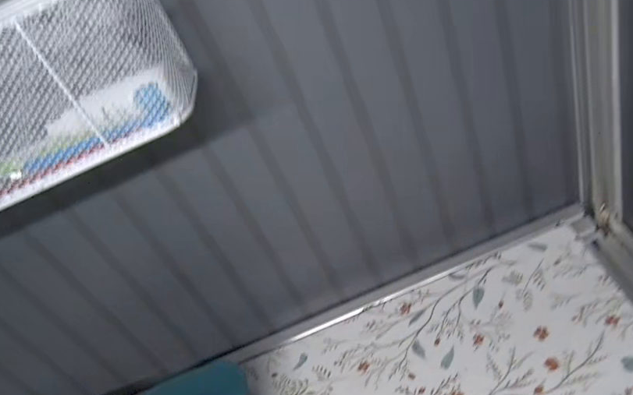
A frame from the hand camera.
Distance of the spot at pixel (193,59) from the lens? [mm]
549 mm
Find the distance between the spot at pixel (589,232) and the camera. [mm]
629 mm
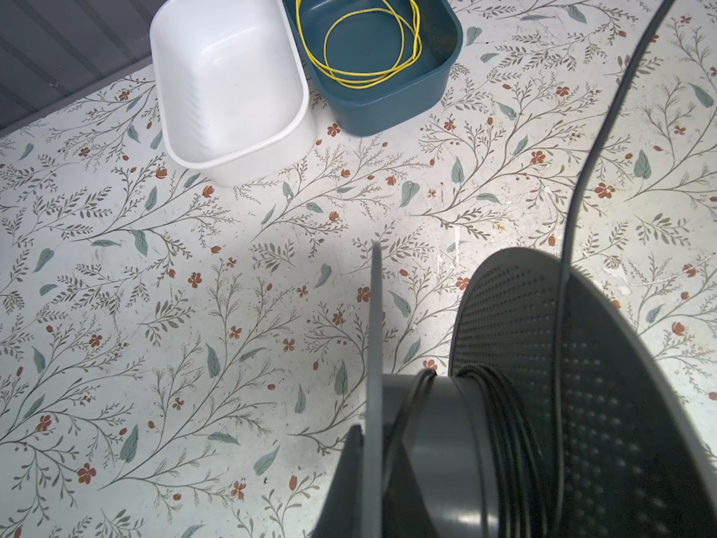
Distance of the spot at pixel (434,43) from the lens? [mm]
364 mm
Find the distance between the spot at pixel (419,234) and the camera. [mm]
332 mm
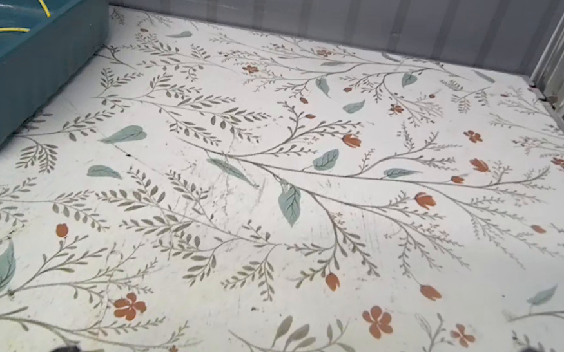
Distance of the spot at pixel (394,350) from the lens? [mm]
228 mm
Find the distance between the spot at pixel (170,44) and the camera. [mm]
427 mm
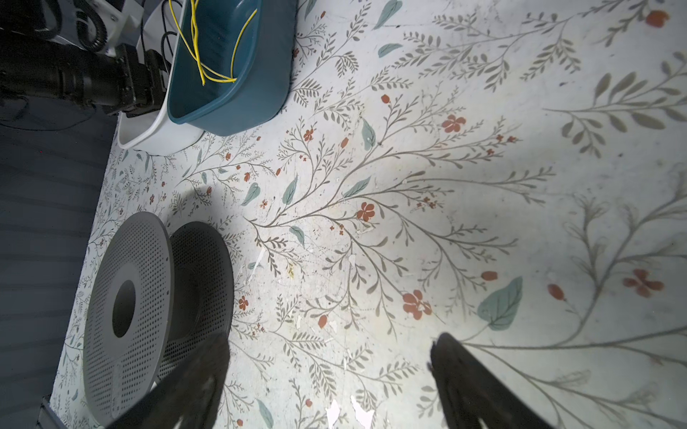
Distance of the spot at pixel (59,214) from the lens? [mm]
563 mm
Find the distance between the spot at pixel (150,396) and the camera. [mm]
64 mm
